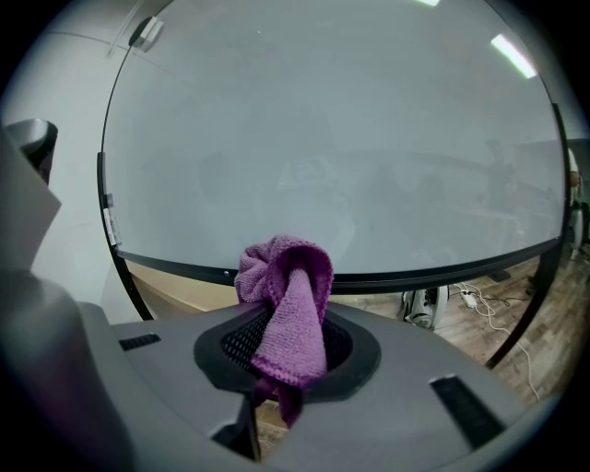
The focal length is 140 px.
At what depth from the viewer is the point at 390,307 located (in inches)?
33.44

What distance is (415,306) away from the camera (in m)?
0.63
